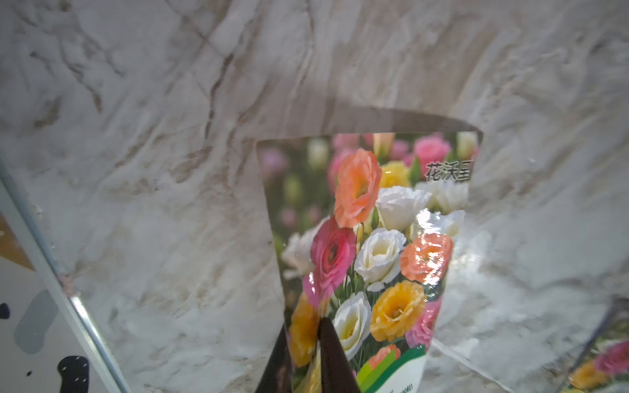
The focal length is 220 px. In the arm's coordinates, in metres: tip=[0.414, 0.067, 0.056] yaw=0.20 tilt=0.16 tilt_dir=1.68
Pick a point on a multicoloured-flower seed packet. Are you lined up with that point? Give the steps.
Multicoloured-flower seed packet: pixel (368, 195)
Where the gripper would land: (310, 329)
Offset right in the image ≈ 0.028 m
Offset up in the image ≈ 0.048 m
Image right, in the arm's axes = (cos(yaw), sin(yaw)) = (cos(0.20), sin(0.20)) = (0.980, 0.199)
Image up, in the arm's axes = (-sin(yaw), cos(yaw)) = (-0.199, 0.980)
Move = offset right × image right + offset up × image up = 0.028 × (0.980, 0.199) + 0.048 × (-0.199, 0.980) = (0.018, 0.053) m
New position = tip + move = (0.414, 0.067) + (0.018, 0.053) = (0.432, 0.120) m
Length of the move = √(0.018² + 0.053²) = 0.056 m
Lined up (within 0.02 m)? 0.056 ≥ 0.02, so no
